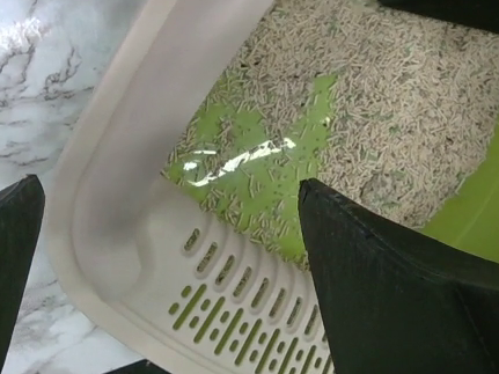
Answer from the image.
Query: Please say distance from gripper finger tip until the litter box at column 178, row 285. (Unit: mm) A rough figure will do. Return JSON.
Result: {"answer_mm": 84}
